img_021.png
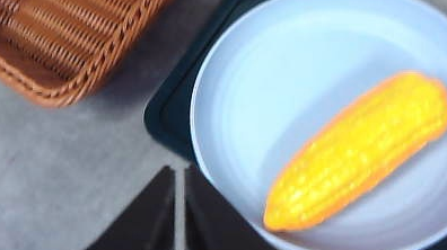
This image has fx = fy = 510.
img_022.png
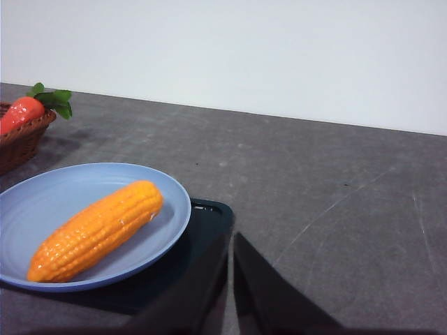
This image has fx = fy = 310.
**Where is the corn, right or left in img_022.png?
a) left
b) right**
a) left

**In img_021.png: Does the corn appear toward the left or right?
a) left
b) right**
b) right

